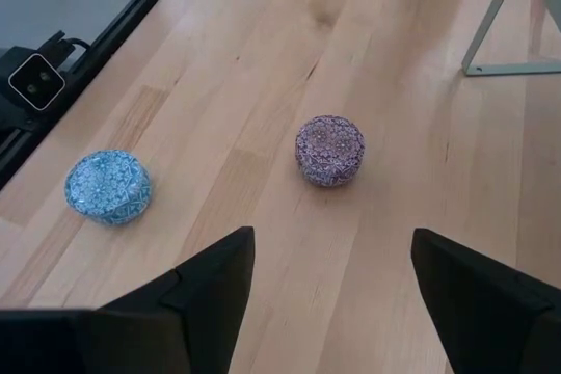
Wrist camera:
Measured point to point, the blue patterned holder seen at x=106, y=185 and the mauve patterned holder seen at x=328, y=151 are 185 millimetres apart.
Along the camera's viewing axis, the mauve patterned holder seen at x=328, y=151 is 293 millimetres out.
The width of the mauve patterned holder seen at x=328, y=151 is 60 millimetres.
